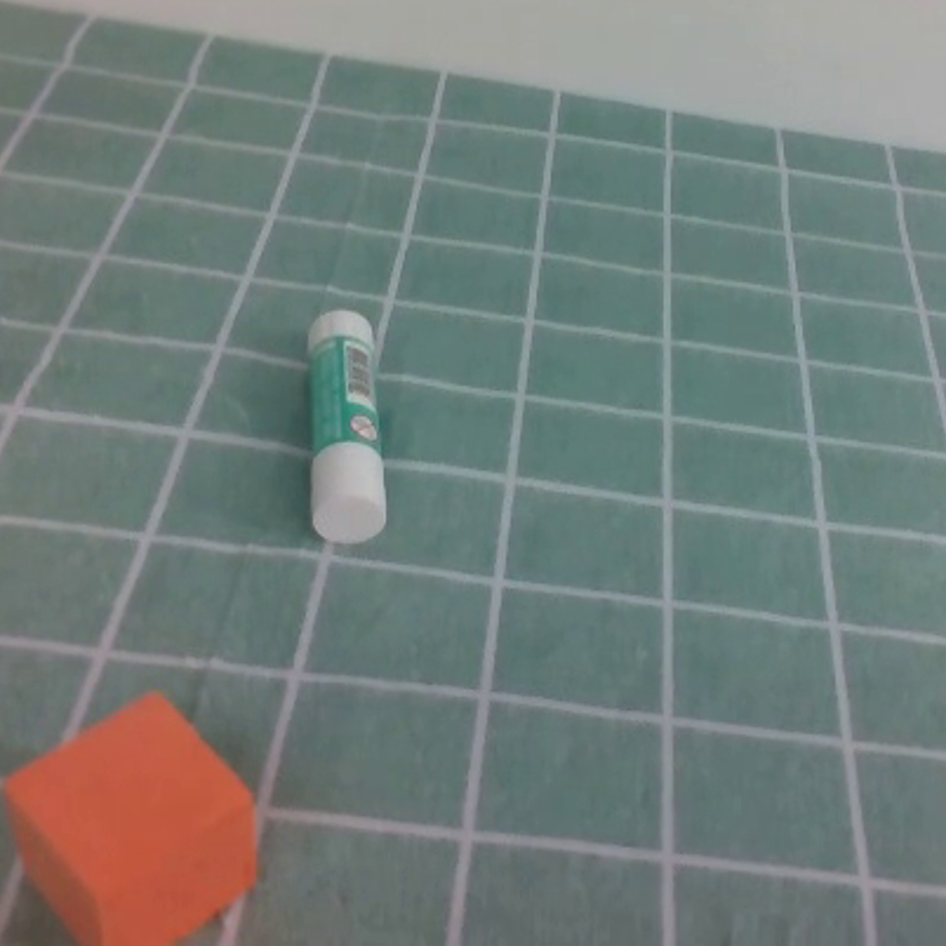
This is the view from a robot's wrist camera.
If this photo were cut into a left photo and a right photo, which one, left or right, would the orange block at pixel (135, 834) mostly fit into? left
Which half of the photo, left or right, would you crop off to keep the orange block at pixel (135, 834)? right
